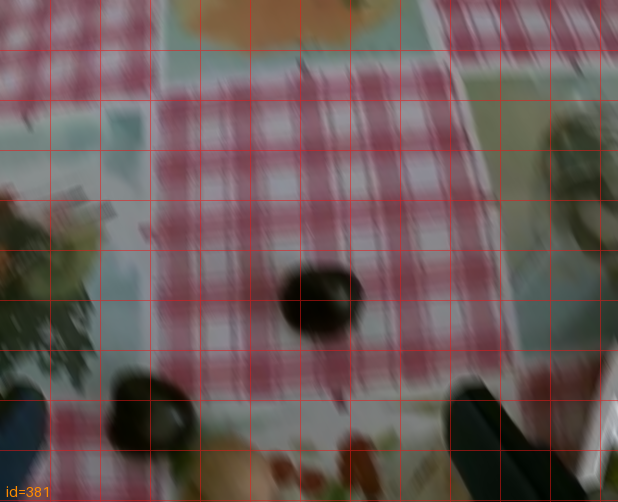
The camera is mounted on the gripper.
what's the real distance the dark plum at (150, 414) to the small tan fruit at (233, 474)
I'd say 31 mm.
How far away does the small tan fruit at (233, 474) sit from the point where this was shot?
The depth is 146 mm.
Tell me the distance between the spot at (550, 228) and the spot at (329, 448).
Around 113 mm.
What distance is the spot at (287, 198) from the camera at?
About 192 mm.
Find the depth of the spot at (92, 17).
It's 221 mm away.
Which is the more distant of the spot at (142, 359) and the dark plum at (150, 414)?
The spot at (142, 359) is the more distant one.
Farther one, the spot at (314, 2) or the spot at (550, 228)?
My answer is the spot at (314, 2).
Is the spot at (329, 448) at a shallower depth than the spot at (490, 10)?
yep
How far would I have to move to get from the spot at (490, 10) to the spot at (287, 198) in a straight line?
The distance is about 132 mm.
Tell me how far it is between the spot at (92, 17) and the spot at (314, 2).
Estimated: 105 mm.
